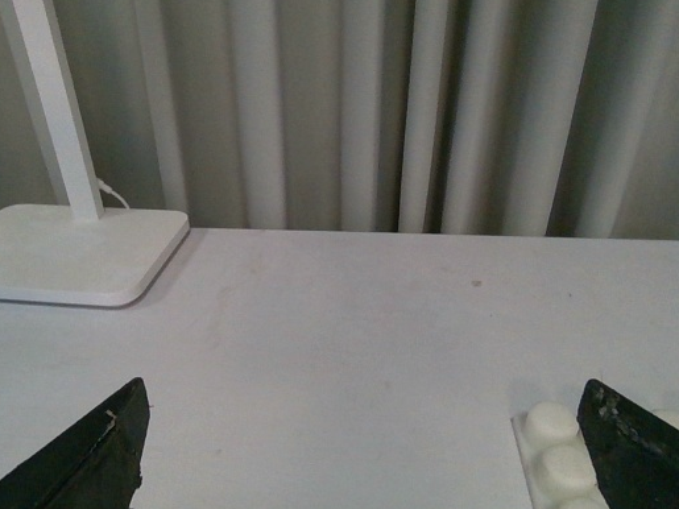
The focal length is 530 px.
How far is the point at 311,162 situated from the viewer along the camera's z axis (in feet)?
1.843

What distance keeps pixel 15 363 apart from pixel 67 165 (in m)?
0.205

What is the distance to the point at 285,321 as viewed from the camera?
0.402m

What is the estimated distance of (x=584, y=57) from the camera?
46.1cm

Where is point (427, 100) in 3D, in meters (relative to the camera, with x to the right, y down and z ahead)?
(0.080, -0.140, 0.489)

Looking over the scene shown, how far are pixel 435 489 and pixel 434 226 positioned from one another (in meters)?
0.337

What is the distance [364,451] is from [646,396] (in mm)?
183

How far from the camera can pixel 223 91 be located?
20.83 inches

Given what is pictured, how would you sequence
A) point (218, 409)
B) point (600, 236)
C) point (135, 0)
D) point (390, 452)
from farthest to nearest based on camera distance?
point (600, 236) → point (135, 0) → point (218, 409) → point (390, 452)

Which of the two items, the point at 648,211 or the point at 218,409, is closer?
the point at 218,409

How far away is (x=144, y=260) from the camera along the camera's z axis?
17.42 inches

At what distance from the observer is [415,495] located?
0.884ft

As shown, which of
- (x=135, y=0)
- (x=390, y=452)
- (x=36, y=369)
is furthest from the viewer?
(x=135, y=0)

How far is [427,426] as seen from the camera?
310 mm

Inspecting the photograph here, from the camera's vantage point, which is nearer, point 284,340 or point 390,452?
point 390,452

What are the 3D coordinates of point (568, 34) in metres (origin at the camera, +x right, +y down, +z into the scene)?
(0.190, -0.182, 0.450)

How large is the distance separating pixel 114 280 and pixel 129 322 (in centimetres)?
4.0

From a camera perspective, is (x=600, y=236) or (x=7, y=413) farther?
(x=600, y=236)

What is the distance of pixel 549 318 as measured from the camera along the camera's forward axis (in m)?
0.407

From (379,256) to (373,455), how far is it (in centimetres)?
23.3

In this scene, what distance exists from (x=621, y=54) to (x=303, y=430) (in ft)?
1.377

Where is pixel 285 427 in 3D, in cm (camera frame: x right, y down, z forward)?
(-3.2, 10.3, 30.7)

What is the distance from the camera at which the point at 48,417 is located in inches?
12.18
